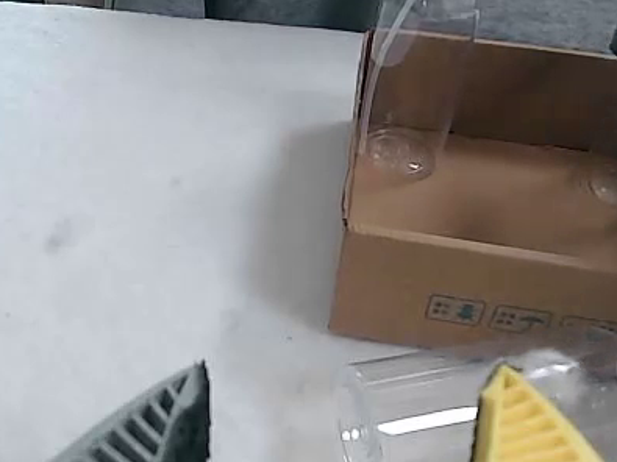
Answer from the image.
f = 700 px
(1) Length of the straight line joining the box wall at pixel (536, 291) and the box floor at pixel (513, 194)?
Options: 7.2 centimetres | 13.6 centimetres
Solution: 13.6 centimetres
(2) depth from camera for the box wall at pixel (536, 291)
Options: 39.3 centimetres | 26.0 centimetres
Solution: 26.0 centimetres
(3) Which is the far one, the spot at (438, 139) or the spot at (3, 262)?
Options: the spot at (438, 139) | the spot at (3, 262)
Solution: the spot at (438, 139)
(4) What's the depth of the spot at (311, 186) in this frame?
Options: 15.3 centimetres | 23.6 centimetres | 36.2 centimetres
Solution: 36.2 centimetres
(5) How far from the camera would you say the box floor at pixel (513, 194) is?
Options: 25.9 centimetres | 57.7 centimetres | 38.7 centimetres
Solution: 38.7 centimetres
